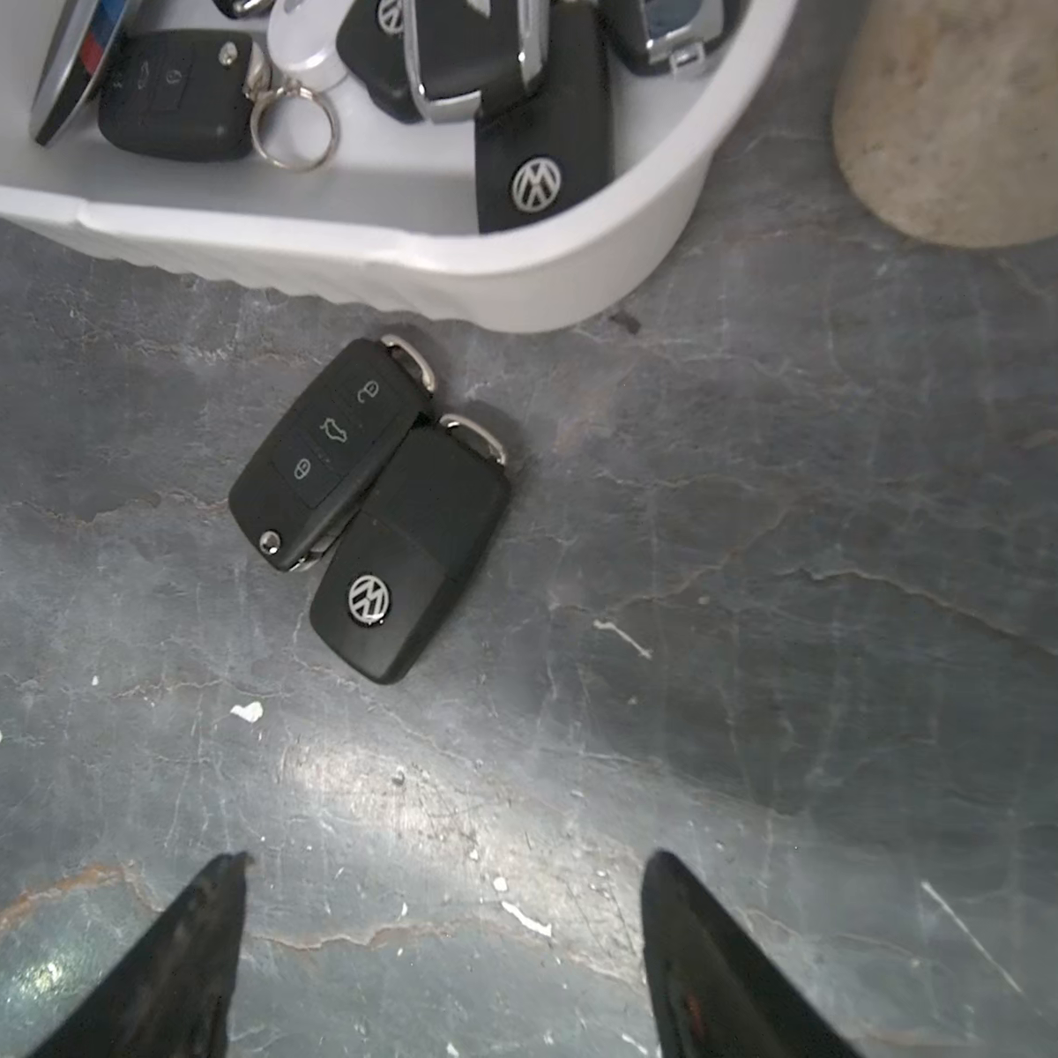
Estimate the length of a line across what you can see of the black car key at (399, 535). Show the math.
Real span: about 3.3 cm
Opposite edges: (361, 510), (467, 581)
Span in the image = sqrt((467 - 361)^2 + (581 - 510)^2) = 128 px
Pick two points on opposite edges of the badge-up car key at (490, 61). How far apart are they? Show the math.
Real span: about 3.4 cm
Opposite edges: (406, 61), (544, 61)
Span in the image = 544 - 406 = 138 px
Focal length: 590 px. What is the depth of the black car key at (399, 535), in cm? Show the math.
Depth = focal length * real span / span in the image = 590 * 3.3 / 128 = 15.2 cm
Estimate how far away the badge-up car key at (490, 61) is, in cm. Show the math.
Depth = focal length * real span / span in the image = 590 * 3.4 / 138 = 14.5 cm
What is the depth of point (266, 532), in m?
0.166
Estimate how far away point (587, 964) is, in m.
0.150
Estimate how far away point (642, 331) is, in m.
0.152
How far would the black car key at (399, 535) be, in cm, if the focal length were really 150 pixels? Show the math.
Depth = focal length * real span / span in the image = 150 * 3.3 / 128 = 3.9 cm
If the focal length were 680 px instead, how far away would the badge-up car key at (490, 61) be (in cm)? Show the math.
Depth = focal length * real span / span in the image = 680 * 3.4 / 138 = 16.8 cm
